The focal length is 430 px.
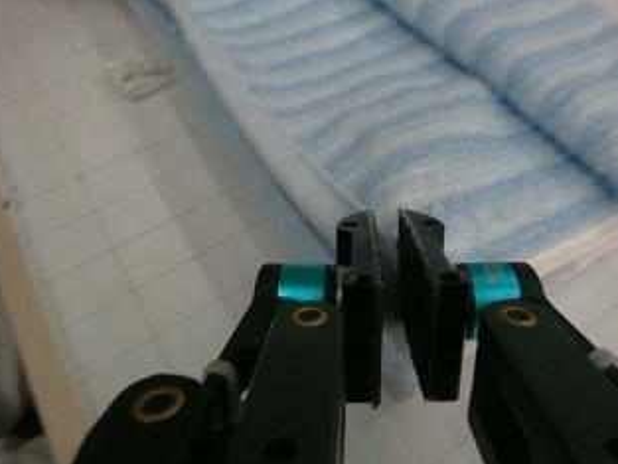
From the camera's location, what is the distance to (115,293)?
152 mm

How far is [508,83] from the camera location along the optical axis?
0.197 m

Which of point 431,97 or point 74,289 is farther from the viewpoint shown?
point 431,97

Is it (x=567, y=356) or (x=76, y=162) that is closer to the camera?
(x=567, y=356)

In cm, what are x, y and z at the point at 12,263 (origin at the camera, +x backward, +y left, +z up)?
(-15.9, 10.4, -1.1)

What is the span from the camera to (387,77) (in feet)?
0.679

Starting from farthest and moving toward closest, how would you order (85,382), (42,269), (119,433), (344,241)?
(42,269) > (85,382) > (344,241) > (119,433)

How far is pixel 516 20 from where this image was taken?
21.2 cm

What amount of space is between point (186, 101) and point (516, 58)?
15.7 cm

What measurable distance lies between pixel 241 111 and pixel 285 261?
6.9 cm

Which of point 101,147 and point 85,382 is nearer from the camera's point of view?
point 85,382

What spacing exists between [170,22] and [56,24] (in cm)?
6.0

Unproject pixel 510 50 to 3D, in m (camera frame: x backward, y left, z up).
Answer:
(-0.201, -0.098, 0.088)

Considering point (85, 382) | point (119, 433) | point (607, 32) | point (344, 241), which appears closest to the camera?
point (119, 433)

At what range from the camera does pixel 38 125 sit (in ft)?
0.645

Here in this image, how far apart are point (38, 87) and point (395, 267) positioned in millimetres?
194

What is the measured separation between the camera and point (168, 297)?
0.492 ft

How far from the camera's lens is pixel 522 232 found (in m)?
0.158

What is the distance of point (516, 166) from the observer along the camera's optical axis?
0.176 meters

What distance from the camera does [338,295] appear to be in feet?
0.267

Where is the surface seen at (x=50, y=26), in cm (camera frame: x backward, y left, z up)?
(-23.6, 13.6, 10.9)

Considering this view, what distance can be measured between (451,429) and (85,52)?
0.236 metres

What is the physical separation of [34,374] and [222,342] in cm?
5.7
